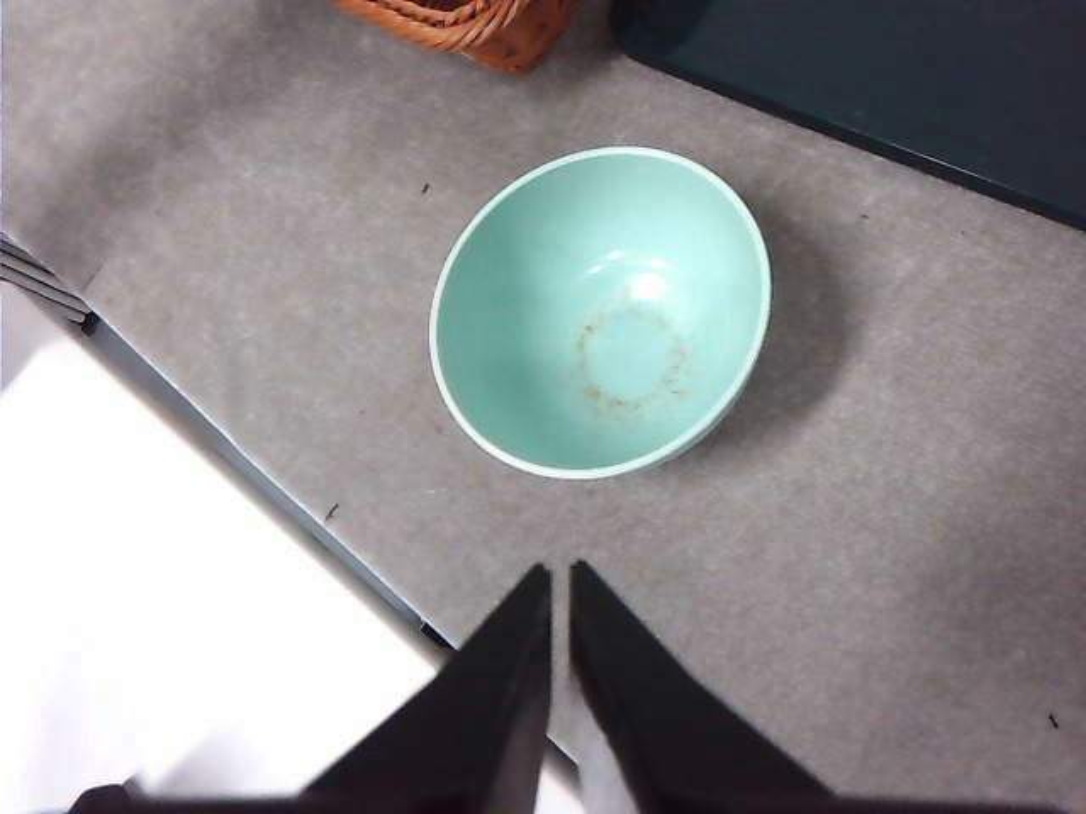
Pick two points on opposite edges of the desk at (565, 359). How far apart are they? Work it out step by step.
Physical size ≈ 25.4 cm
Edges: (459, 642), (671, 81)
Size in pixels = √((671 - 459)² + (642 - 81)²) = 600 px
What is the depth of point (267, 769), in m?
0.313
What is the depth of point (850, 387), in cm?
27.5
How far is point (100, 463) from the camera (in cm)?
39.1
